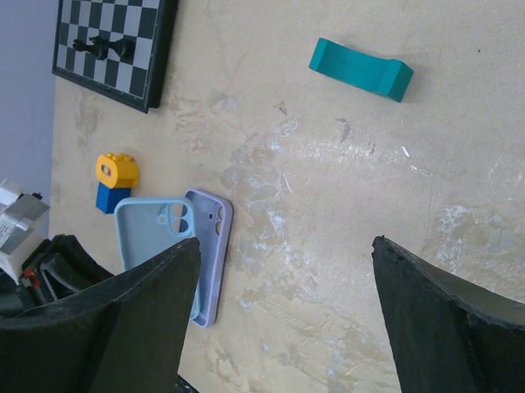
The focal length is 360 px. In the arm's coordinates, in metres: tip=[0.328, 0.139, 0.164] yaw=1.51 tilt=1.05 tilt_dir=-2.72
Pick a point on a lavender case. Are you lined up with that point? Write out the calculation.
Lavender case: at (213, 237)
Where the gripper would land if lowered straight down: (408, 246)
Offset right in the image ≈ -0.205 m
Offset up in the image ≈ 0.002 m
Image right, in the arm's axes = (cos(yaw), sin(yaw)) = (cos(1.51), sin(1.51)) = (0.061, 0.998)
Image up, in the arm's axes = (-sin(yaw), cos(yaw)) = (-0.998, 0.061)
Move = offset right × image right + offset up × image up = -0.205 × (0.061, 0.998) + 0.002 × (-0.998, 0.061) = (-0.015, -0.204) m
Goal = tip + move = (0.328, 0.139) + (-0.015, -0.204) = (0.313, -0.065) m
Distance to move = √((-0.015)² + (-0.204)²) = 0.205 m
Lined up (within 0.02 m)? 0.205 ≥ 0.02, so no
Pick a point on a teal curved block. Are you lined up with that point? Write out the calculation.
Teal curved block: at (361, 70)
Where the gripper would land if lowered straight down: (408, 246)
Offset right in the image ≈ -0.026 m
Offset up in the image ≈ 0.135 m
Image right, in the arm's axes = (cos(yaw), sin(yaw)) = (cos(1.51), sin(1.51)) = (0.061, 0.998)
Image up, in the arm's axes = (-sin(yaw), cos(yaw)) = (-0.998, 0.061)
Move = offset right × image right + offset up × image up = -0.026 × (0.061, 0.998) + 0.135 × (-0.998, 0.061) = (-0.136, -0.018) m
Goal = tip + move = (0.328, 0.139) + (-0.136, -0.018) = (0.192, 0.121) m
Distance to move = √((-0.136)² + (-0.018)²) = 0.137 m
Lined up (within 0.02 m)? 0.137 ≥ 0.02, so no
